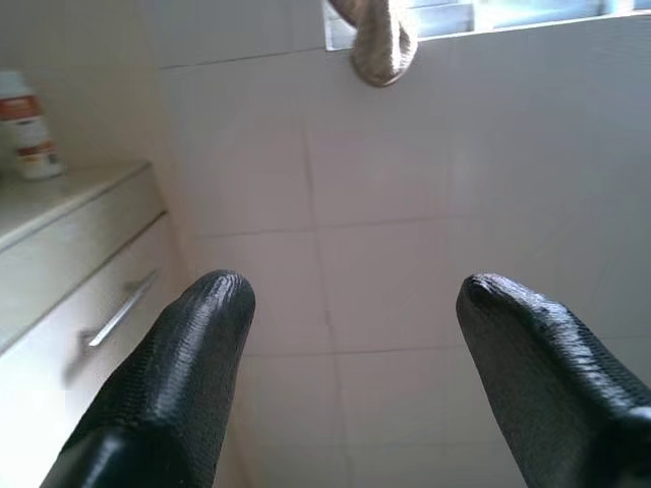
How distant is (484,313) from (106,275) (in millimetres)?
506

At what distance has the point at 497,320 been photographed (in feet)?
0.273

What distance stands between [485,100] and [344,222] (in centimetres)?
26.0

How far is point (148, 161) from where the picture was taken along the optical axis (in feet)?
2.053

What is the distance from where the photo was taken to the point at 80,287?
451 millimetres

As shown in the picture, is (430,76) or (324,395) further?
(324,395)

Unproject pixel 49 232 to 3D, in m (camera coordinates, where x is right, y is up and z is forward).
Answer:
(-0.280, 0.013, 0.412)

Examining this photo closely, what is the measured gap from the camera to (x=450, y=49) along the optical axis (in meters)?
0.531

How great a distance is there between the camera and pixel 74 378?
0.434m

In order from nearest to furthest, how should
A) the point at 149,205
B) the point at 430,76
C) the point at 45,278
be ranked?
the point at 45,278
the point at 430,76
the point at 149,205

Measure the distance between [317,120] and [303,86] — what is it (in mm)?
48

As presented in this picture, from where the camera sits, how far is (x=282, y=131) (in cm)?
59.1

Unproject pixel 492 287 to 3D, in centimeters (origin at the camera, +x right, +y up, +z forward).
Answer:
(3.5, -0.9, 9.1)

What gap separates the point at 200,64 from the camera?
56.0cm

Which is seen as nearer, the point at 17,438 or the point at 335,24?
the point at 17,438

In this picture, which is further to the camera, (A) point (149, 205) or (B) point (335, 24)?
(A) point (149, 205)

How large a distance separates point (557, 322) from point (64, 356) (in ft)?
1.574

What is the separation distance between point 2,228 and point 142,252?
7.79 inches

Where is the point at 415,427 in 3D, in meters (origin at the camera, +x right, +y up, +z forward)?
(0.168, -0.362, 0.825)

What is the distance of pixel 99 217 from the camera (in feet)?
1.612

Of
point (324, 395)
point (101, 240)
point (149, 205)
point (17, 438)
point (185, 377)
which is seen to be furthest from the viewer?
point (324, 395)

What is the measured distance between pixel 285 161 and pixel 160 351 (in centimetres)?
56.3

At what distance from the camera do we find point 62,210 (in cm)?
43.5
